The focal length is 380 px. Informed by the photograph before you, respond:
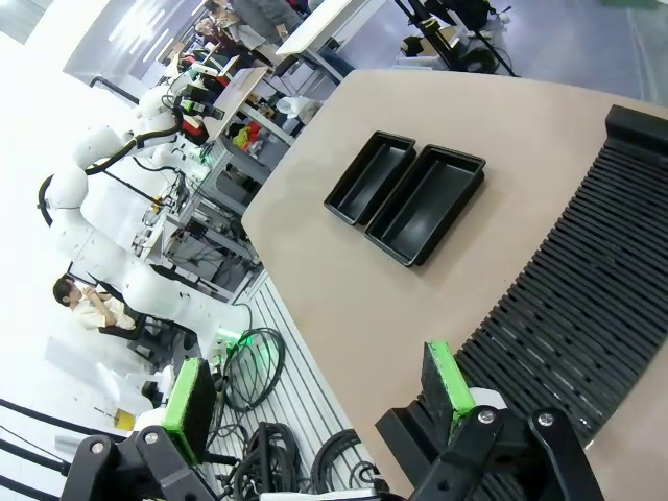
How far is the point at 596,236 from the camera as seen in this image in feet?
1.114

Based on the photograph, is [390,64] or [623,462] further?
[390,64]

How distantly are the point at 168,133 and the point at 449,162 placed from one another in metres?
0.840

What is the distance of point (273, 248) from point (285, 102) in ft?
5.530

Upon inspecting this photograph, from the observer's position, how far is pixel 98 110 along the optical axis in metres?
3.341

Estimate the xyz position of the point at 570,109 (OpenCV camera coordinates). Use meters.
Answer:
(0.342, -0.218, 0.447)

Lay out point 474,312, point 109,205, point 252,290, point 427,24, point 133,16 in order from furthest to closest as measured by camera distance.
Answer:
point 133,16 → point 109,205 → point 427,24 → point 252,290 → point 474,312

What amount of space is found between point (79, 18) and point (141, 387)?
385.6 centimetres

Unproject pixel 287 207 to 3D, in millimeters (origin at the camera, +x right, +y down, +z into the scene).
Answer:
(-123, -131, 953)

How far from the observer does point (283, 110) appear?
7.443 feet

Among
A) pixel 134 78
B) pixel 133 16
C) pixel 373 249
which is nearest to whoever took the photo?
pixel 373 249

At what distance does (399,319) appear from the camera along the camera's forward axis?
0.522 m

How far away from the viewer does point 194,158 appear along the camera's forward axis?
2.852 meters

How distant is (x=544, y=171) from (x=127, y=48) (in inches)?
243.47

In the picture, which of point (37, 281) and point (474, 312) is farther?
point (37, 281)

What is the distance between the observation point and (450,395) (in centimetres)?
10.6

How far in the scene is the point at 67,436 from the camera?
194.2 centimetres

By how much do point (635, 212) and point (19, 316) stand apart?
3526 mm

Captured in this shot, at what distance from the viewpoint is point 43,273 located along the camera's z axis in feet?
8.614

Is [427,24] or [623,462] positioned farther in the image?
[427,24]

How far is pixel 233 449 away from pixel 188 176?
2128mm

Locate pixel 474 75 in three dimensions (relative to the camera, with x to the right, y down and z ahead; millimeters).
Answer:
(269, -355, 642)

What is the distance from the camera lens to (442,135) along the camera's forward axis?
2.081 ft
